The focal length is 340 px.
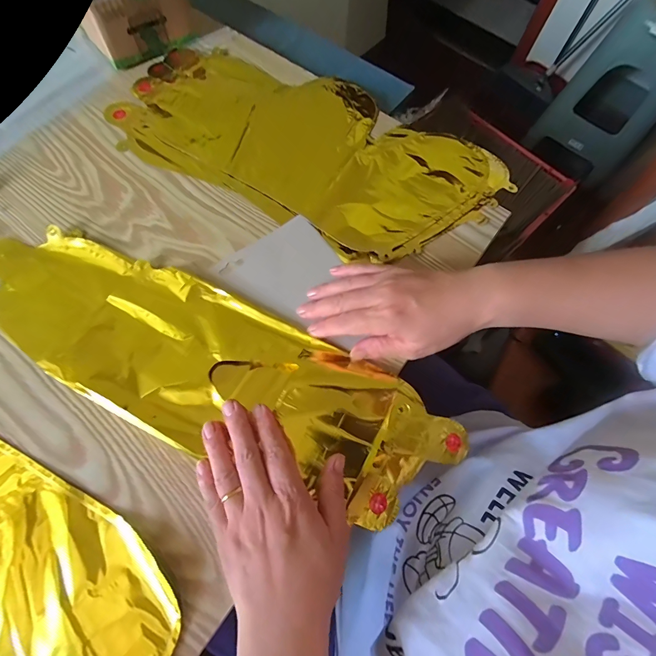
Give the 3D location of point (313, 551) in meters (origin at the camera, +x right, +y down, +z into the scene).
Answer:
(-0.009, 0.147, 0.225)

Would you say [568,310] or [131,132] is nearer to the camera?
[568,310]

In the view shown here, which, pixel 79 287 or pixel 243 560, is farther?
pixel 79 287

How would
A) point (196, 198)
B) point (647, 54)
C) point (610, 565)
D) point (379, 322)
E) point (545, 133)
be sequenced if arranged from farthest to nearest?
point (545, 133)
point (647, 54)
point (196, 198)
point (379, 322)
point (610, 565)

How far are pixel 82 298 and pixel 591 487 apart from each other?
429mm

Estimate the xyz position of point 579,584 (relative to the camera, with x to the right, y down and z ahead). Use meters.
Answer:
(0.129, 0.132, 0.176)

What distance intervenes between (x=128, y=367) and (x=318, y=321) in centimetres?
17.2

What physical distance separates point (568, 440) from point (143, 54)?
2.223ft

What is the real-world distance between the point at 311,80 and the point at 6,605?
61.3cm

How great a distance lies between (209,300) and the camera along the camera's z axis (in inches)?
12.93

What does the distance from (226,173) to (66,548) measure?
0.380 metres

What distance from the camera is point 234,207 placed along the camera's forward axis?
1.255ft

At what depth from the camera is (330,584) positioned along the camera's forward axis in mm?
225

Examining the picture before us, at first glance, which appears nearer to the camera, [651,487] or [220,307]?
[651,487]

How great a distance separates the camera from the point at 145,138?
0.415 m

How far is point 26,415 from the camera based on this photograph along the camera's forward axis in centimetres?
29.2

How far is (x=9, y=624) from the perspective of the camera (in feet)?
0.783

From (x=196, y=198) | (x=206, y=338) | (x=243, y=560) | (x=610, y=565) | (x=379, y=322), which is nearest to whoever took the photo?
(x=610, y=565)

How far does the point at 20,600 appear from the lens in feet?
0.799

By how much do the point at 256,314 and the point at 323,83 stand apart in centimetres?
35.5

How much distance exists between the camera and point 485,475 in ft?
1.034

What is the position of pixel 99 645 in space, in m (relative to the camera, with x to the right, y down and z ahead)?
(-0.155, 0.215, 0.232)

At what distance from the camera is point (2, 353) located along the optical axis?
0.311 m
